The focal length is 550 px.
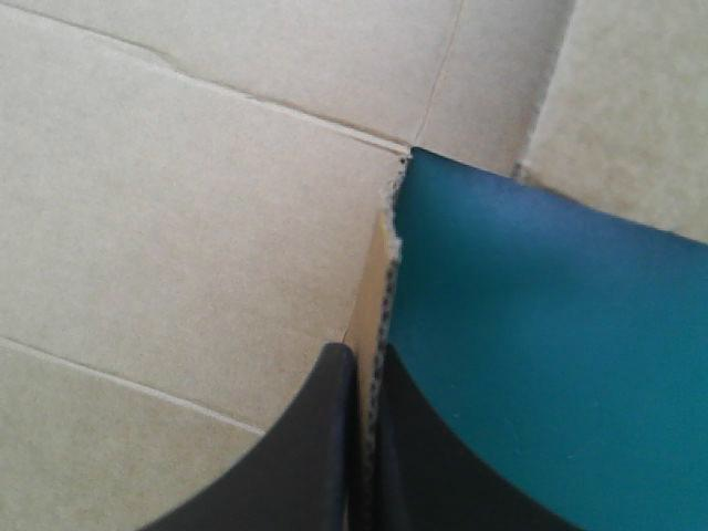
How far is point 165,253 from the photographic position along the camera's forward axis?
6.89 inches

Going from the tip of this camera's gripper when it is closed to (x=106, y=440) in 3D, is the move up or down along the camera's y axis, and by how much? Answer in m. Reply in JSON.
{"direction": "down", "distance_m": 0.038}

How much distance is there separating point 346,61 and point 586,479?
14.0cm

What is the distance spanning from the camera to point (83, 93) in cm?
16.7

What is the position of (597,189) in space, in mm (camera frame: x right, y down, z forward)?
(67, -14, 151)

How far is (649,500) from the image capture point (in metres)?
0.161

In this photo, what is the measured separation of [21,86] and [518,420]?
0.180 m

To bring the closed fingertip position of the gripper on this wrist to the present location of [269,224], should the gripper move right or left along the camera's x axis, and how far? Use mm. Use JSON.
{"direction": "left", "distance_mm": 27}

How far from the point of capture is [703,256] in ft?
0.497

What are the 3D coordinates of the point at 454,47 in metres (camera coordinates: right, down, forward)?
(0.028, -0.053, 0.151)

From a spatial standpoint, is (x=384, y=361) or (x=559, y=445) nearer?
(x=384, y=361)

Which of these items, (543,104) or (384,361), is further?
(543,104)

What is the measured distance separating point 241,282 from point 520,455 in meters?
0.099

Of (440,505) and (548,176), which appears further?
(548,176)

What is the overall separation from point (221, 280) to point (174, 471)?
0.239 ft

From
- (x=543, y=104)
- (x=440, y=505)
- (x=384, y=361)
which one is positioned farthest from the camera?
(x=543, y=104)

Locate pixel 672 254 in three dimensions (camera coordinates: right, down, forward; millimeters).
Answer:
(88, 4, 152)

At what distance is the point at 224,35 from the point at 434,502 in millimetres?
137

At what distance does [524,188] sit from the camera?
0.155m

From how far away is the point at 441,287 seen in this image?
0.161 metres

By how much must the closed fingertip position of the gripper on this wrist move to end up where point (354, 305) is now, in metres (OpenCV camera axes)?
(-0.001, -0.012, 0.048)

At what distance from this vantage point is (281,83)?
159mm

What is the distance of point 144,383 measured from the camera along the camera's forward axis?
186 mm

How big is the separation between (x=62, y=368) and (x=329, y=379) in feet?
0.430

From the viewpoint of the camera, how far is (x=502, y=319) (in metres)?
0.159

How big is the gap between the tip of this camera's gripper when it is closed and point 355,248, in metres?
0.054

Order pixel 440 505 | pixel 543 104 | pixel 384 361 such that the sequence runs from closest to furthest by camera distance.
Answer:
pixel 440 505 → pixel 384 361 → pixel 543 104
